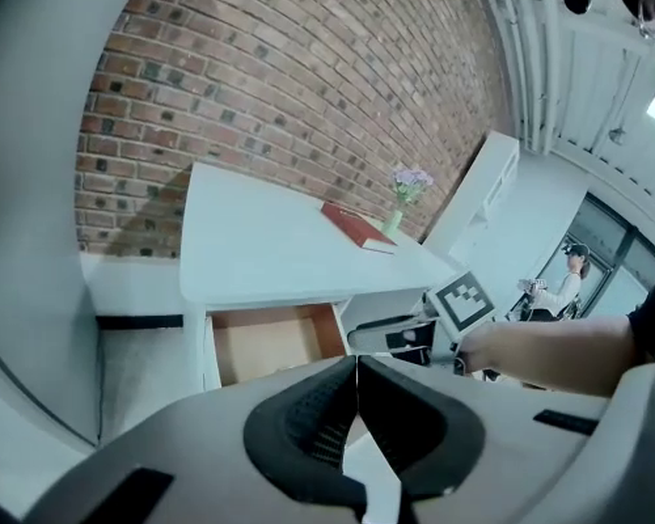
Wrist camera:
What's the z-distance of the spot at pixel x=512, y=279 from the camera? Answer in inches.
Depth: 78.7 inches.
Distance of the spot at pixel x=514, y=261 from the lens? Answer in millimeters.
It's roughly 1993 millimeters from the lens.
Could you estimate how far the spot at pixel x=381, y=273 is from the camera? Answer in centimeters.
About 50.1 centimeters from the camera.
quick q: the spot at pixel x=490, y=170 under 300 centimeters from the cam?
yes
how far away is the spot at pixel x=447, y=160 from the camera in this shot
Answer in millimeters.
It's about 1342 millimeters away.
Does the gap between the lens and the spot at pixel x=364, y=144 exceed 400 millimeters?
yes
